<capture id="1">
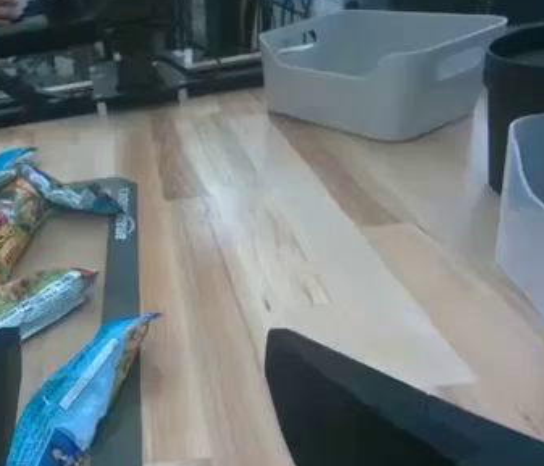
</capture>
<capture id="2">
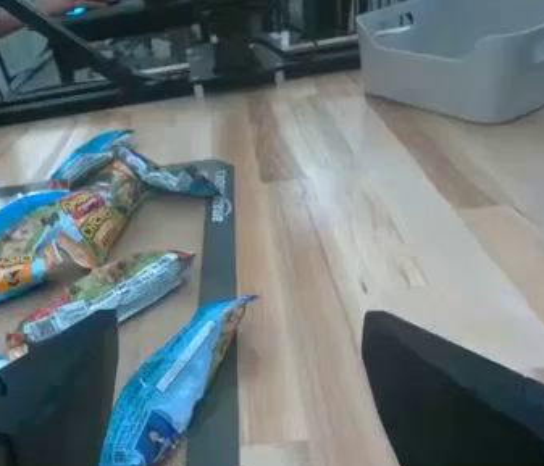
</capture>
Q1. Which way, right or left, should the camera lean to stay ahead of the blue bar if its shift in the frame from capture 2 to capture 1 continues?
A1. Left

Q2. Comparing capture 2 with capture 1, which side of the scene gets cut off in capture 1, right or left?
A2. Left

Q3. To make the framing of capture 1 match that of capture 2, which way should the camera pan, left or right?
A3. Left

